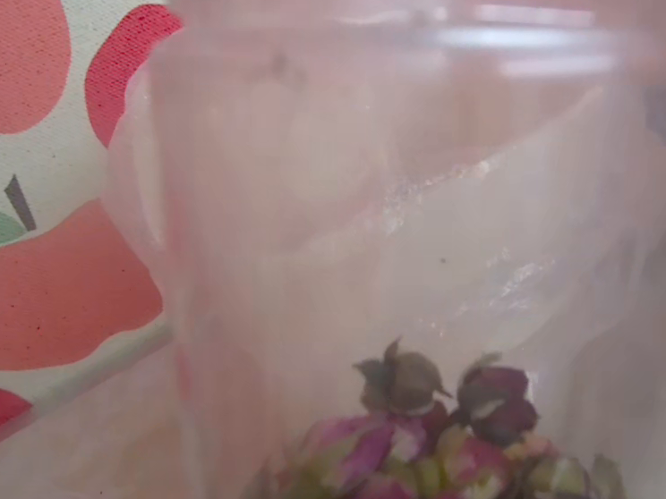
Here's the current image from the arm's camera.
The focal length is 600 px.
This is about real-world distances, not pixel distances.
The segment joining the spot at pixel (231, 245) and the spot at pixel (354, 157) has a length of 0.02 m.
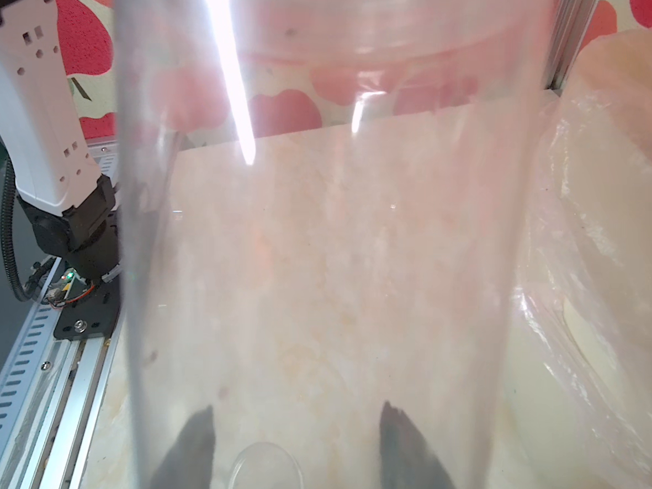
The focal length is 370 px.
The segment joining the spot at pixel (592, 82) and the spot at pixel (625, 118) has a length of 0.04 m.
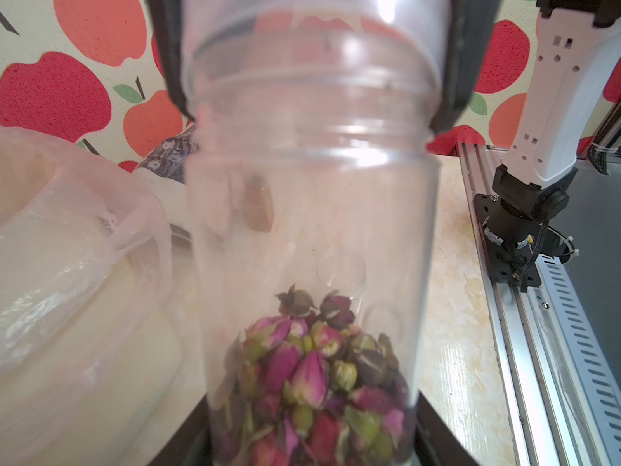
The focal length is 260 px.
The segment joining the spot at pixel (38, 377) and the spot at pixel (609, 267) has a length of 0.69 m.
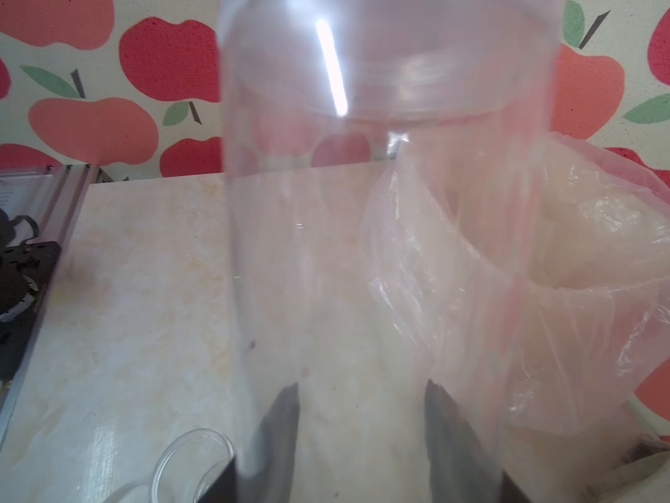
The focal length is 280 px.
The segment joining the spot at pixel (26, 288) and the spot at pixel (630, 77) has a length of 0.85 m.
